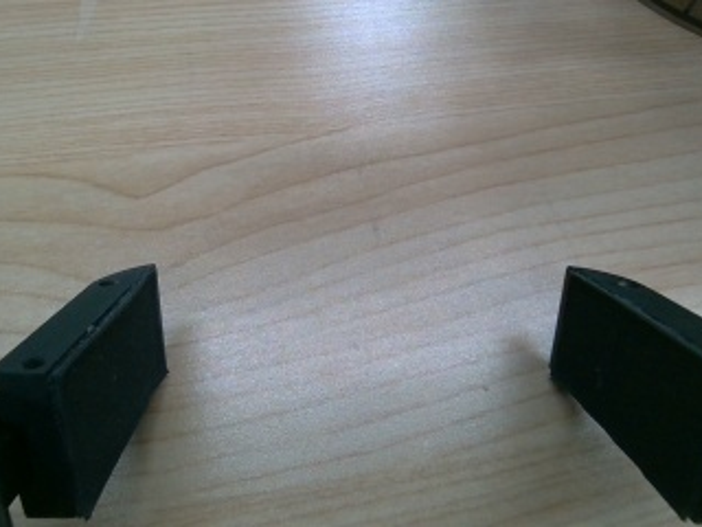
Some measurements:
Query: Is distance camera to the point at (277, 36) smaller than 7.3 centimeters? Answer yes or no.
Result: no
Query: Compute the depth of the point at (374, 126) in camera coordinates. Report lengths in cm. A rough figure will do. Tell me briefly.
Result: Its depth is about 13 centimeters.
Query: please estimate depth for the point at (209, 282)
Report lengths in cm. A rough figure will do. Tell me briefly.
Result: Depth: 11 centimeters.
